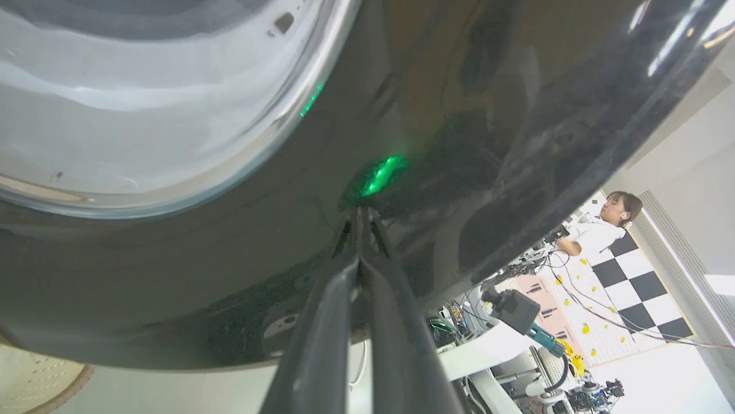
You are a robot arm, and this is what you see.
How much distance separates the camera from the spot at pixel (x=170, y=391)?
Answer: About 46.5 cm.
